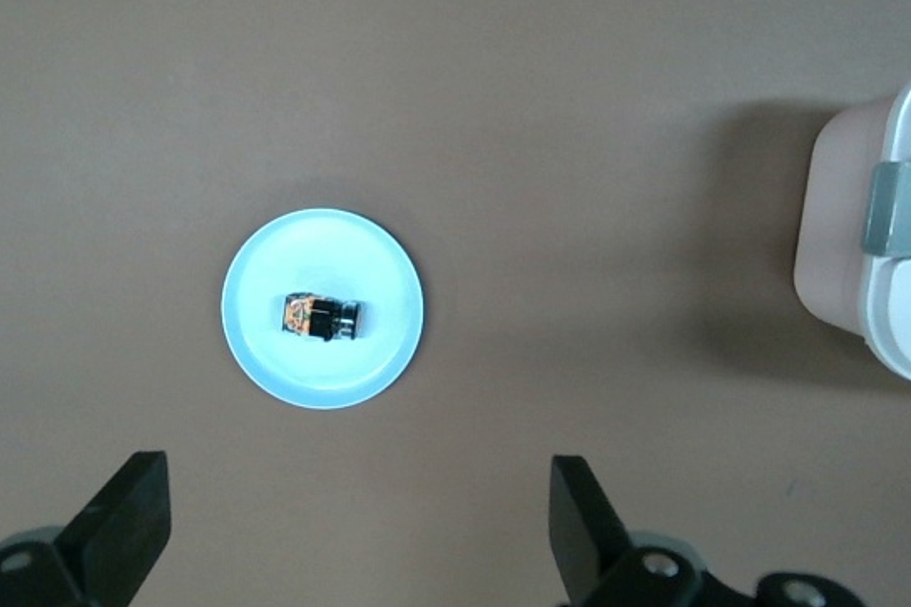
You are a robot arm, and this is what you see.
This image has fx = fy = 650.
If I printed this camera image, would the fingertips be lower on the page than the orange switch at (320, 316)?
Yes.
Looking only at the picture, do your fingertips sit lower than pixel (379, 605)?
No.
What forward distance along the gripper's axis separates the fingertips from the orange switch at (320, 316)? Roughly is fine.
41 cm along the approach axis.
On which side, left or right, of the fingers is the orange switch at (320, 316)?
The answer is left.
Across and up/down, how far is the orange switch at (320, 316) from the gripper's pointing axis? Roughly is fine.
The gripper should go 6 cm left and 4 cm down.
